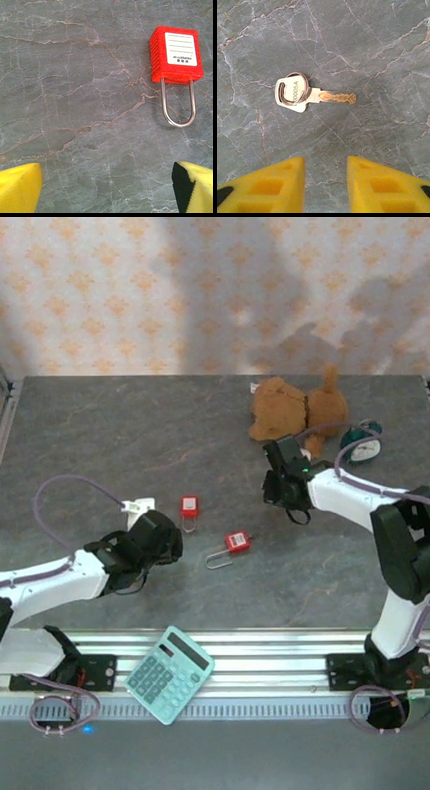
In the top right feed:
**How much should the hand move in the plane normal to the approach direction to point right at the key at (310, 96)? (in meters)**
Left 0.010 m, up 0.014 m

**Along the direction of approach, how far does the key at (310, 96) lie ahead of the tips?
Options: 0.021 m | 0.045 m**
0.045 m

